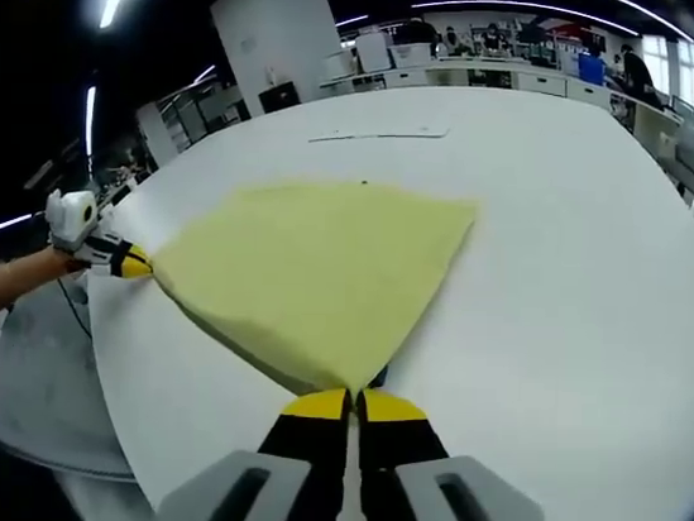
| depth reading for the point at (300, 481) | 49mm. |
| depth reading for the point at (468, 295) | 170mm. |
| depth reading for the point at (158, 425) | 143mm. |
